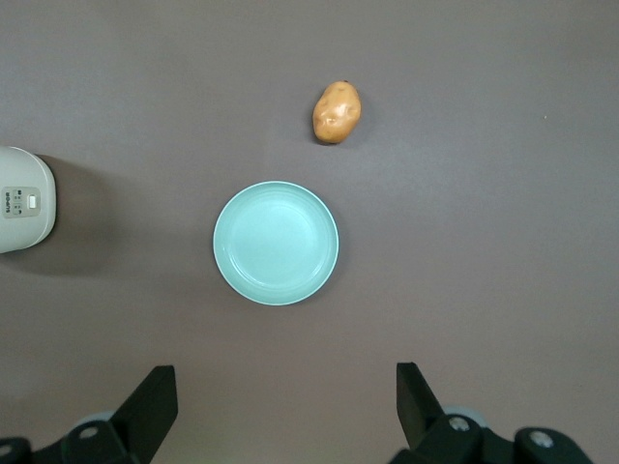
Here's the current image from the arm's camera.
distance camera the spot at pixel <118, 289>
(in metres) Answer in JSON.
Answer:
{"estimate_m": 0.619}
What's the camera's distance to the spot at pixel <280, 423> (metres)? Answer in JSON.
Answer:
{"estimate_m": 0.644}
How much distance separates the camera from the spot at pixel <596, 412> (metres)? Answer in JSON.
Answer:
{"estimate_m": 0.643}
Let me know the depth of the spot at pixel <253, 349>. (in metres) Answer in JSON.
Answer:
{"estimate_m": 0.630}
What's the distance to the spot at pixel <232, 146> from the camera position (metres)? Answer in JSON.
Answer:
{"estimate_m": 0.597}
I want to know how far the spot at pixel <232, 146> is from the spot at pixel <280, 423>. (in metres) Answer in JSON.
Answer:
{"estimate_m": 0.478}
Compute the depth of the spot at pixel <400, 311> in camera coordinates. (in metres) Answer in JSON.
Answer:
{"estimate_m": 0.624}
